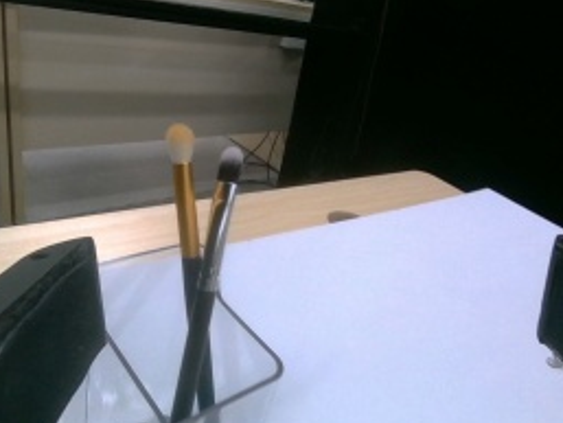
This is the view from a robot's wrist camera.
Query: how far apart the surface at [509, 136] and the surface at [274, 123]
No need to be exact. Spell it out.
Result: nine hundred ninety-four millimetres
Query: For the surface at [358, 318] and the surface at [200, 253], which is farther from the camera?
Result: the surface at [358, 318]
Query: Estimate how far from the lens the surface at [5, 375] is. No need to be exact. Spell it out.
Result: fifty-nine millimetres
Query: Is the surface at [509, 136] further back in the scene than the surface at [366, 174]? Reply YES or NO.
Result: NO
Query: What's the camera's distance to the surface at [274, 123]? No need to be exact. Spell it out.
Result: two thousand fourteen millimetres
Query: Please tell me the depth of the surface at [309, 404] as seen from the camera. No need to be exact. Spell it out.
Result: two hundred fifty-eight millimetres
Query: Measure the straight-line distance from the surface at [5, 375] to the surface at [200, 253]. No need to be exact. Spell it out.
Result: one hundred twenty-two millimetres
